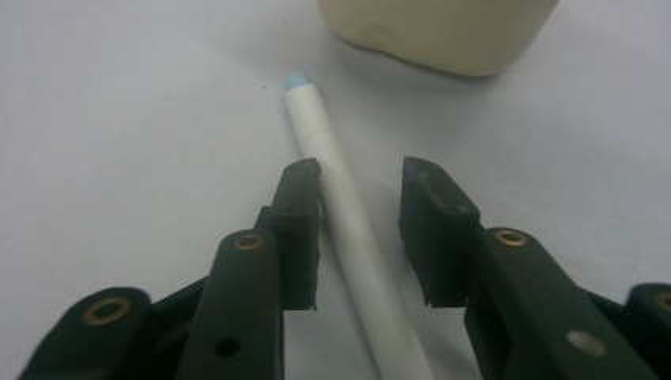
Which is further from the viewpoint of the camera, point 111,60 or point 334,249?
point 111,60

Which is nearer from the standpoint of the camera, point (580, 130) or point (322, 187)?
point (322, 187)

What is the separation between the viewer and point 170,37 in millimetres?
147

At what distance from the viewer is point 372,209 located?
0.111 metres

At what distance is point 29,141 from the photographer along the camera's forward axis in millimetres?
127

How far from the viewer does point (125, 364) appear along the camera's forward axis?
0.049m

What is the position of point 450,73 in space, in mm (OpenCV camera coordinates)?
(45, -46, 135)

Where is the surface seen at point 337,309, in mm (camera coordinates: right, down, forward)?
(1, 35, 100)

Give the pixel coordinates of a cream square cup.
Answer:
(442, 30)

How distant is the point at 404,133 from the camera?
4.89 inches

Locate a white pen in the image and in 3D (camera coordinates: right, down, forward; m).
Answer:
[341, 197], at (0.002, 0.002, 0.093)

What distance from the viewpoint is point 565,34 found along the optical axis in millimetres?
143

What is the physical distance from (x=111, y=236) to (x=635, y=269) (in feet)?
0.537

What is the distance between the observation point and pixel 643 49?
139 millimetres

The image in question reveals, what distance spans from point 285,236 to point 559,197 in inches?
3.71

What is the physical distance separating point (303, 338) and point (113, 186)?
0.273 feet

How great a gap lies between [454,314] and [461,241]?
0.039 metres

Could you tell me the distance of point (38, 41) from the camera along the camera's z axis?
0.148 m

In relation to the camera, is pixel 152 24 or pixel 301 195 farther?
pixel 152 24
